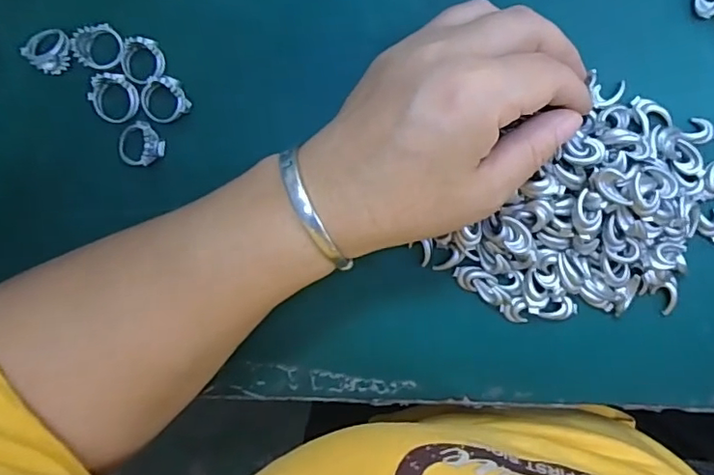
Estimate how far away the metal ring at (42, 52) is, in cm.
26.7
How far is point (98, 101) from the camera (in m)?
0.26
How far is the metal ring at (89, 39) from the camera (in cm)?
26.6
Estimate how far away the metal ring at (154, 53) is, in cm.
26.4
